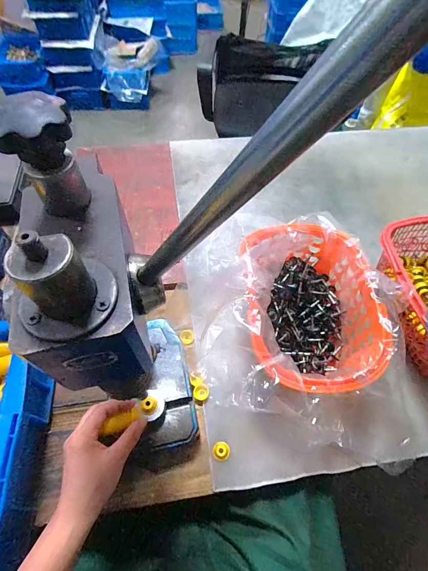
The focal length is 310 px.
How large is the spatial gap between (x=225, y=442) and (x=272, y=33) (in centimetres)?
280.9

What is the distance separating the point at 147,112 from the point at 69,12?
1.761 ft

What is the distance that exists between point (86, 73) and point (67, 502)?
6.688 feet

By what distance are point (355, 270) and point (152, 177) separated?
1.686ft

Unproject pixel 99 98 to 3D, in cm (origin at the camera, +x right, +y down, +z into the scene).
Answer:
(-64.2, -104.9, 175.5)

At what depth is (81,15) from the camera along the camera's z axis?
4.987 ft

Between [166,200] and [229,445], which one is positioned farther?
[166,200]

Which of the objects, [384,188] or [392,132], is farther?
[392,132]

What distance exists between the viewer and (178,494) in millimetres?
436

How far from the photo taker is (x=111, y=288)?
0.607 feet

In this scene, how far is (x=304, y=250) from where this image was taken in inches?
22.28

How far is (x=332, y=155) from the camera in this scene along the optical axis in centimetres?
78.8

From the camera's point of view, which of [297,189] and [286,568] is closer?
[286,568]

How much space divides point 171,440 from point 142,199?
505 millimetres

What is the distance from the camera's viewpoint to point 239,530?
45.0 centimetres

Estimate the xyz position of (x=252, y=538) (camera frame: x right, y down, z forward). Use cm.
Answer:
(5.4, 35.6, 44.1)

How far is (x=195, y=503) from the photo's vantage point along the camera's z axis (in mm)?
502

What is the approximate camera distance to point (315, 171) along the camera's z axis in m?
0.76

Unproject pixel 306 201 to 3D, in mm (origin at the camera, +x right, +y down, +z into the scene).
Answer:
(208, -189, 706)

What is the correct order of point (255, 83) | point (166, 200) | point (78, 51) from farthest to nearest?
point (78, 51), point (255, 83), point (166, 200)

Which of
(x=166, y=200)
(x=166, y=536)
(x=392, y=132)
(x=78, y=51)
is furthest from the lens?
(x=78, y=51)

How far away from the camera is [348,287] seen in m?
0.51

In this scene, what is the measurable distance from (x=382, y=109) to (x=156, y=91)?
1212mm
